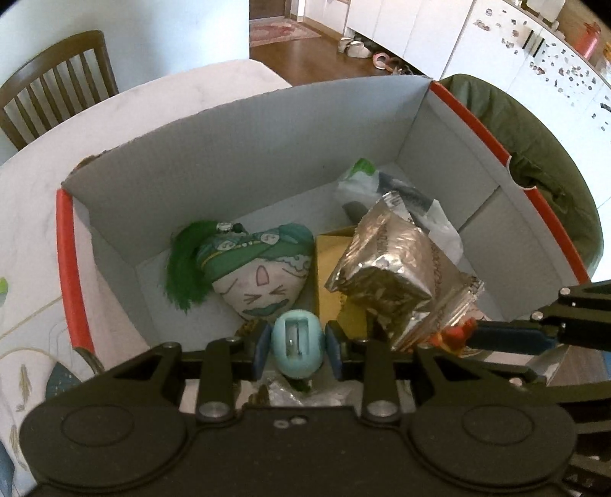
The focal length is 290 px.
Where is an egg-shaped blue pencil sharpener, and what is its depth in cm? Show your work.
Pixel: (298, 337)
Endpoints: (298, 309), (298, 379)
Size in pixels = 379 − 309 = 70 px
Physical size ≈ 3.7 cm
Depth = focal length × physical size ÷ size in pixels = 290 × 3.7 ÷ 70 = 15.3 cm
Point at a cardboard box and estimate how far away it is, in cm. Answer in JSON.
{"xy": [262, 161], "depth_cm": 19.1}
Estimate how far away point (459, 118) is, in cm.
17.8
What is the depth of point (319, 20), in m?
1.911
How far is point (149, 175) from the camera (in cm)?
14.8
